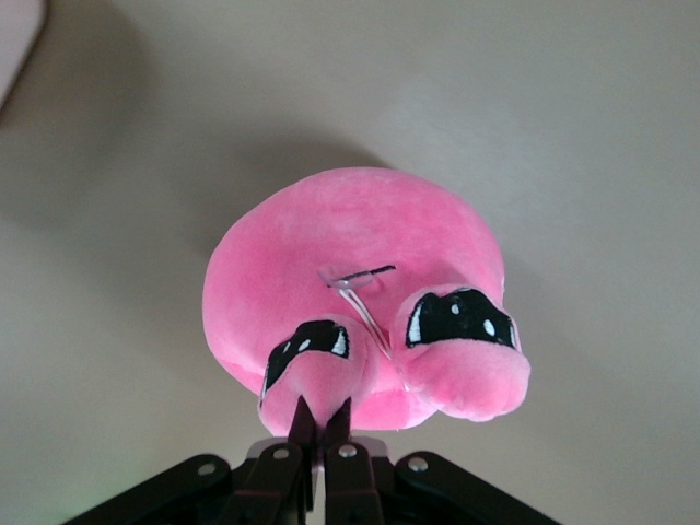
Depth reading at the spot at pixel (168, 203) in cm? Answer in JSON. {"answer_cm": 43.7}
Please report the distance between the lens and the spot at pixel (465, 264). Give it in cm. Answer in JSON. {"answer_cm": 22.4}
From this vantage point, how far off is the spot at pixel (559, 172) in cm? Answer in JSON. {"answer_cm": 40.4}
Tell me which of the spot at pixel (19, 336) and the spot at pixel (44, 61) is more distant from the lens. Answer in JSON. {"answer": "spot at pixel (19, 336)"}
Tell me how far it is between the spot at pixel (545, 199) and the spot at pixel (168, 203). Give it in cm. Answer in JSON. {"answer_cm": 38.0}
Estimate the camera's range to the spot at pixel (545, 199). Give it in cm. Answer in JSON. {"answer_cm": 41.2}
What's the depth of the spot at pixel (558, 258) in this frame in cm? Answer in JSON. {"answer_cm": 42.8}
